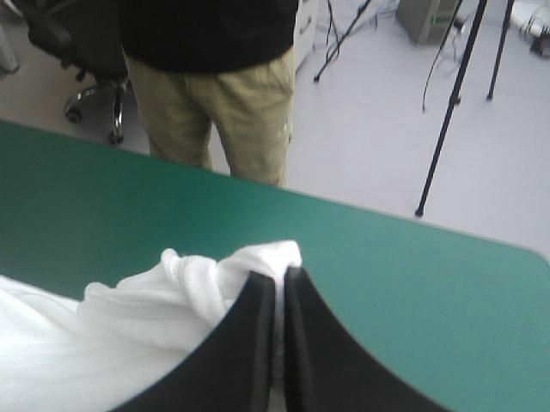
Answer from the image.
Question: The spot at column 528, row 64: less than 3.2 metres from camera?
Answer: Yes

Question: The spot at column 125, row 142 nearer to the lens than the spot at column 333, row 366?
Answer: No

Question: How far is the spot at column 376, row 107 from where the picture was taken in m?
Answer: 2.02

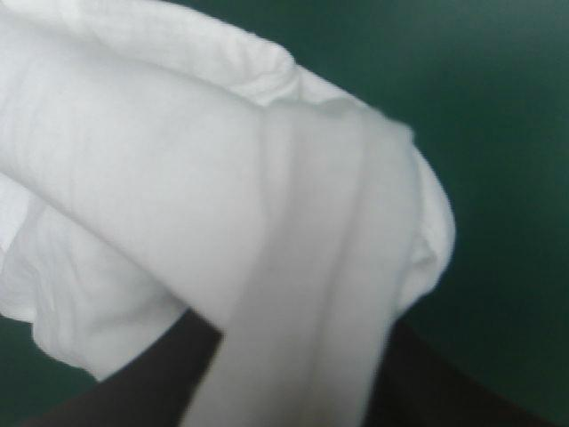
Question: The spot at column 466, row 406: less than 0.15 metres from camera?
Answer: Yes

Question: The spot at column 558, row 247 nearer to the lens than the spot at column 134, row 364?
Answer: No

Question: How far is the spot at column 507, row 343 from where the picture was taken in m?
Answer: 0.11

